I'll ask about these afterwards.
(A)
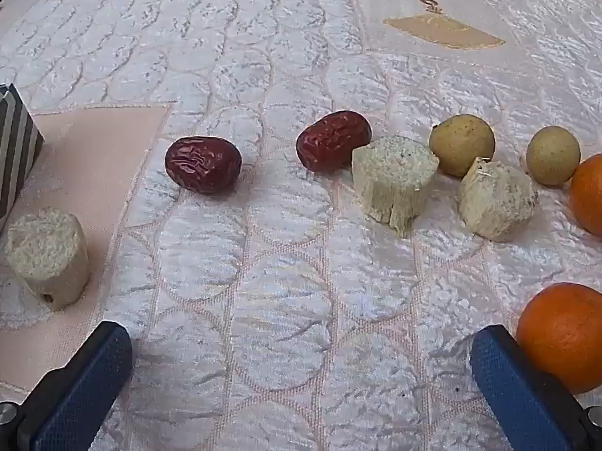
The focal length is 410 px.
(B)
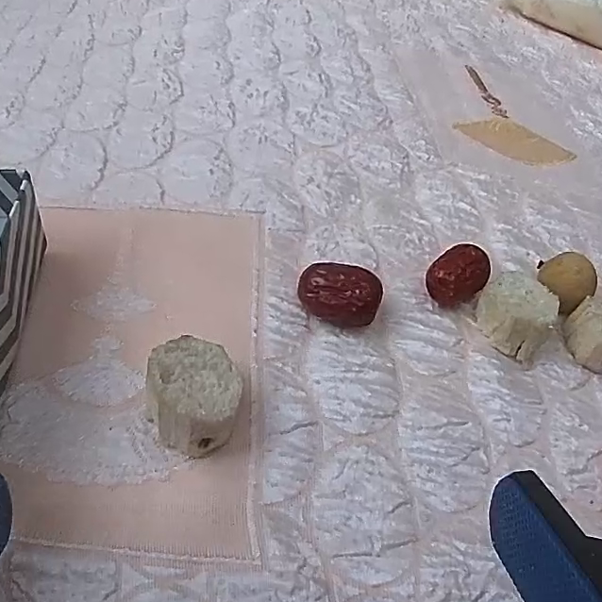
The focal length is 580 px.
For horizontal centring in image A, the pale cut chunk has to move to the left.
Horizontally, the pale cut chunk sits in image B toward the left.
